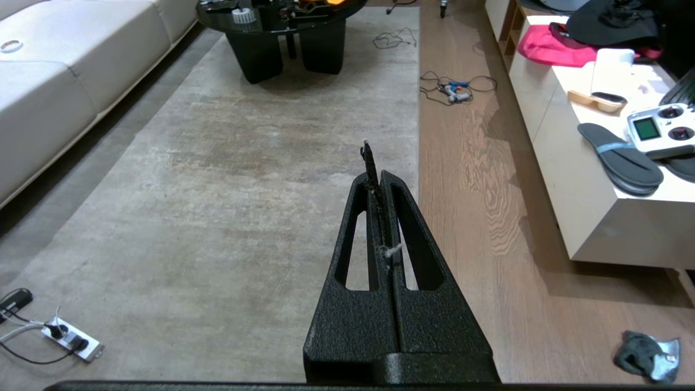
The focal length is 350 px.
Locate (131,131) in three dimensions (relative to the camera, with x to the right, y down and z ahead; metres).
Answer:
(-1.115, -0.364, 1.794)

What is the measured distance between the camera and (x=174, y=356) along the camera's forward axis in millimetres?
1048

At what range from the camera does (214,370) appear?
40.05 inches

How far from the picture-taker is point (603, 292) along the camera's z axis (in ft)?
3.681

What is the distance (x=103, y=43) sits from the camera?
1.643 meters

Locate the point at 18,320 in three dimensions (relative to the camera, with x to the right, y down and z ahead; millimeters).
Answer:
(-1071, 385, 1134)

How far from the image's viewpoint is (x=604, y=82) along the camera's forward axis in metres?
1.103

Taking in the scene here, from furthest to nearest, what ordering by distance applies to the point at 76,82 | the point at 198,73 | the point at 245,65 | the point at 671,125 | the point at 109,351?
the point at 198,73
the point at 245,65
the point at 76,82
the point at 109,351
the point at 671,125

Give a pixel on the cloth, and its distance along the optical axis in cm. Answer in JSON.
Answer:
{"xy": [646, 355], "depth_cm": 95.9}

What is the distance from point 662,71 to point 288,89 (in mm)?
1649

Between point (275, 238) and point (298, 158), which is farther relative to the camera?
point (298, 158)

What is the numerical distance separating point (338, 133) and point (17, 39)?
5.124ft

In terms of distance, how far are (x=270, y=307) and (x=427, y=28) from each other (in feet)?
7.281

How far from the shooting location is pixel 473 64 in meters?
2.120

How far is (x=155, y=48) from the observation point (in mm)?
1995

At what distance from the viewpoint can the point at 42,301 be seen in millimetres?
1178

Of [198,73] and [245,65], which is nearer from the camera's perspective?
[245,65]

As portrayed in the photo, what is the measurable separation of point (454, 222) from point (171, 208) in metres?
1.131
